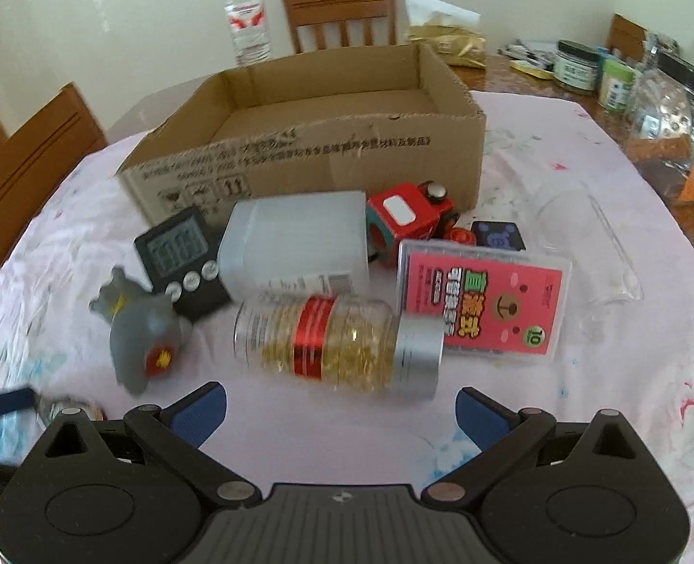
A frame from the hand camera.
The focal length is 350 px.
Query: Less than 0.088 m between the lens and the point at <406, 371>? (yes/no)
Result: no
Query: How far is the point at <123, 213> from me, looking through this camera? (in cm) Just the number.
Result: 30.1
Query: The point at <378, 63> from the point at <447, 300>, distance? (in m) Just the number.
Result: 0.329
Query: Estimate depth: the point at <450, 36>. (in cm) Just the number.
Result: 44.2
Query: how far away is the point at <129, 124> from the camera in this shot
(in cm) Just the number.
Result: 52.0
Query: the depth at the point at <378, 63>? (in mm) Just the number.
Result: 361
